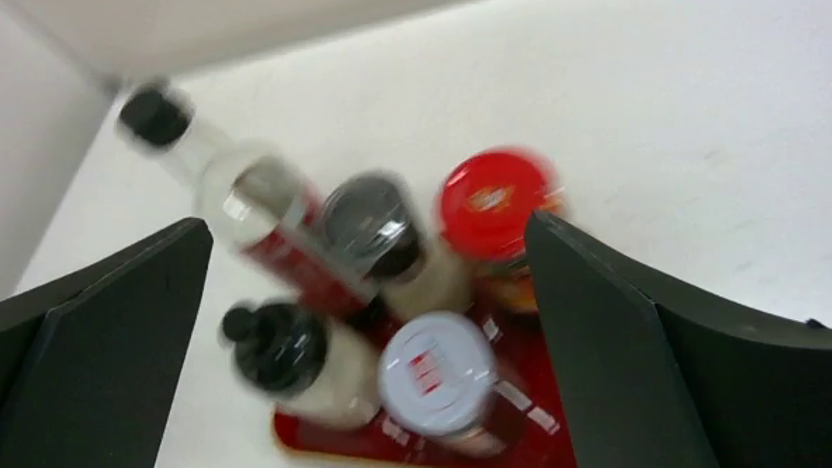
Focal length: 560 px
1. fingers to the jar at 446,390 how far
17.7 centimeters
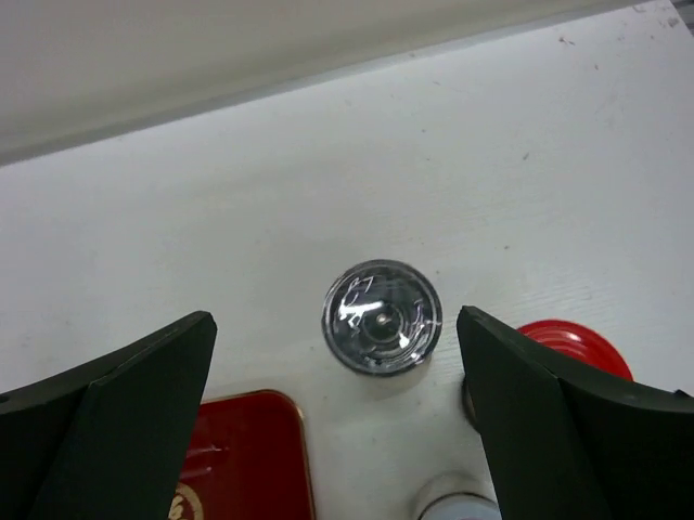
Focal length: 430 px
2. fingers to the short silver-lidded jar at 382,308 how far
7.6 centimeters
